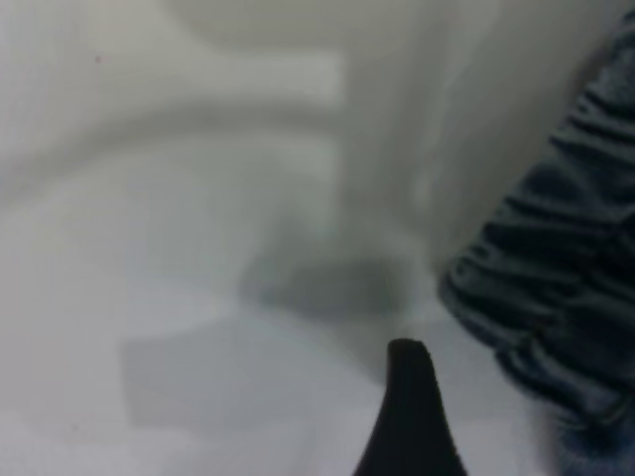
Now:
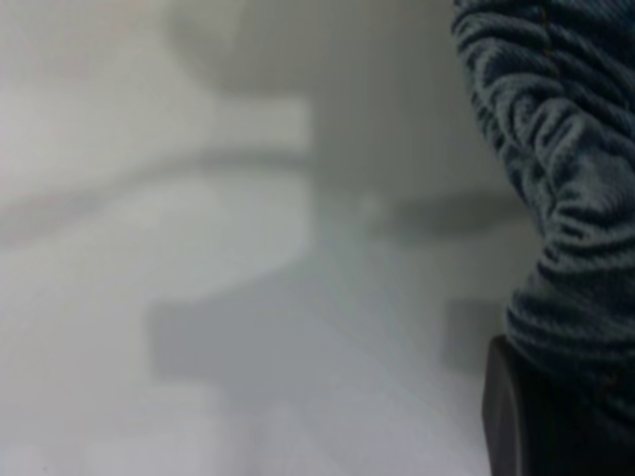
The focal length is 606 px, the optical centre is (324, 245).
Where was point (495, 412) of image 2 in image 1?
on the gripper
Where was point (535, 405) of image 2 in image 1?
on the gripper
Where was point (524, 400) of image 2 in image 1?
on the gripper
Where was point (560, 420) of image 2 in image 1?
on the gripper
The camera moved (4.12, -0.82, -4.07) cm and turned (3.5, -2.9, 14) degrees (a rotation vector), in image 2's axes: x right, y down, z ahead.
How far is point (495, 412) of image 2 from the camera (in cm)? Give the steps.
In image 1: it moves with the camera, so can't triangulate
Depth by eye ≈ 12.2 cm
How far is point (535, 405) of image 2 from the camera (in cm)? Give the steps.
In image 1: it moves with the camera, so can't triangulate
Depth by eye ≈ 10.0 cm
